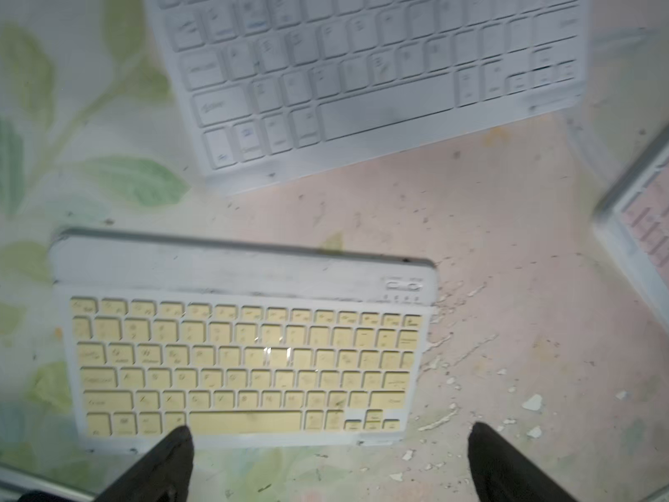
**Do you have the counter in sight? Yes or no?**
Yes

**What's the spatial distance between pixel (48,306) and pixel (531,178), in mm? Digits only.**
324

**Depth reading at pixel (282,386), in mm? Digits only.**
207

